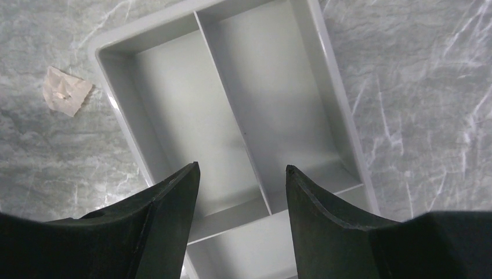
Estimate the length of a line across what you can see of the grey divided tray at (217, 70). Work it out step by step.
Real span ≈ 14.3 cm
Edges: (145, 178), (345, 96)
Apparent span = √((345 − 145)² + (178 − 96)²) = 216 px
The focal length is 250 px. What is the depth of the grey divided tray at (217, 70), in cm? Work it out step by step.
Depth = focal length × real span / apparent span = 250 × 14.3 / 216 = 16.6 cm
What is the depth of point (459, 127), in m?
0.20
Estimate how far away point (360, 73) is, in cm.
19.1
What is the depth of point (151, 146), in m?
0.18
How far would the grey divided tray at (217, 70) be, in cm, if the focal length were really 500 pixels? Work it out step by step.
Depth = focal length × real span / apparent span = 500 × 14.3 / 216 = 33.1 cm
